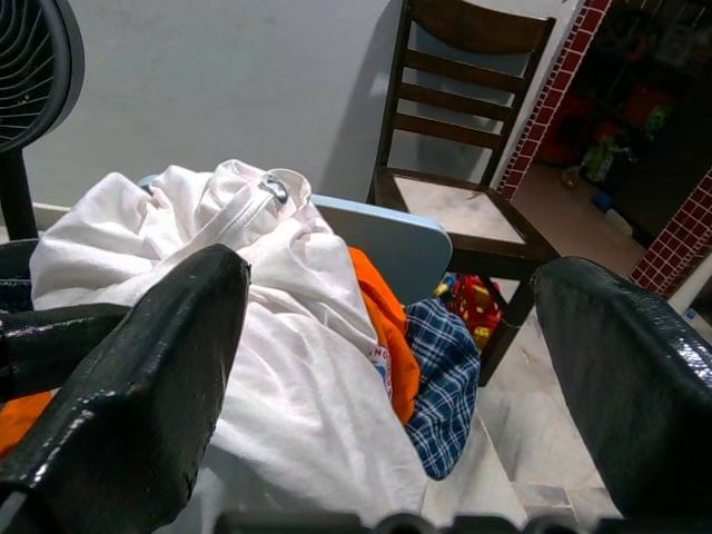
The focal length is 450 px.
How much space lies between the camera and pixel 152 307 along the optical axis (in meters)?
0.07

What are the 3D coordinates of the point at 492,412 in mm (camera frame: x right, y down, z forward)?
(356, 386, 1158)

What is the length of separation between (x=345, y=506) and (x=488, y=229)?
2.938 ft

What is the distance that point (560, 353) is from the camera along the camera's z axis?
0.305 feet

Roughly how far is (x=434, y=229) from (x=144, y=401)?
0.50 metres

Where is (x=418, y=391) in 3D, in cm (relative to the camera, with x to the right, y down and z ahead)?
(5.5, 10.9, 38.4)

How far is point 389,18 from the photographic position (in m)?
1.10

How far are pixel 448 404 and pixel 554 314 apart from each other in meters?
0.30

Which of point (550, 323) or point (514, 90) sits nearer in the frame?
point (550, 323)

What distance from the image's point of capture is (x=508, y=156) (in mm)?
1299

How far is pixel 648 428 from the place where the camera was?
0.07 m

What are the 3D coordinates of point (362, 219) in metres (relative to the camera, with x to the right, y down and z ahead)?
(0.009, -0.050, 0.520)

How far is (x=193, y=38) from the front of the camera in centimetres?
106.3

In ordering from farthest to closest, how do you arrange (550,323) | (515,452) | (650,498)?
(515,452) → (550,323) → (650,498)

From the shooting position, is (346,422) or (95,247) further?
(95,247)

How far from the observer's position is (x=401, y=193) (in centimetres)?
108.5

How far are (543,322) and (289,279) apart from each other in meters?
0.21

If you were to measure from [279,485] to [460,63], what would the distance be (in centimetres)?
115.1

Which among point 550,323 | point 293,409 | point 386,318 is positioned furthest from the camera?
point 386,318

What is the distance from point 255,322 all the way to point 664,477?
220 millimetres

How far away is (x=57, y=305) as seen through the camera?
0.29 metres

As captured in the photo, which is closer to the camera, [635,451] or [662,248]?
[635,451]

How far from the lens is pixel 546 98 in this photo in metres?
1.24
